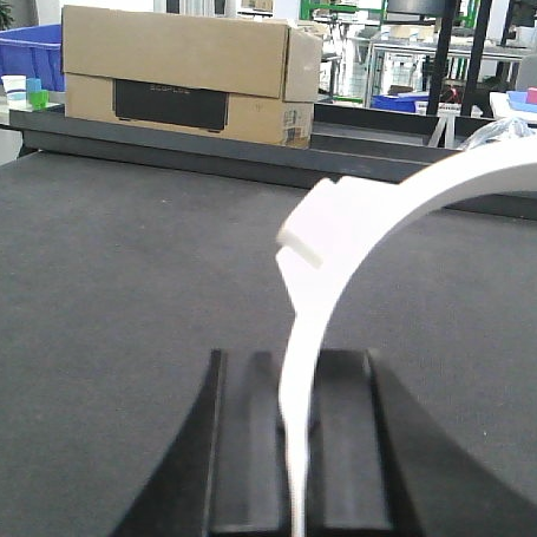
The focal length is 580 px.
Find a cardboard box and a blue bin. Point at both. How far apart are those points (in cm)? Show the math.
Cardboard box: at (236, 79), depth ≈ 108.6 cm
Blue bin: at (28, 52), depth ≈ 179.3 cm
Gap across the image ≈ 74.8 cm
Depth gap = 179.3 − 108.6 = 70.7 cm
Straight-line distance = √(gap across the image² + depth gap²) = √(74.8² + 70.7²) = 102.9 cm
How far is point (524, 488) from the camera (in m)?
0.468
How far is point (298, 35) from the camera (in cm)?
106.8
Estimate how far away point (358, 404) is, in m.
0.099
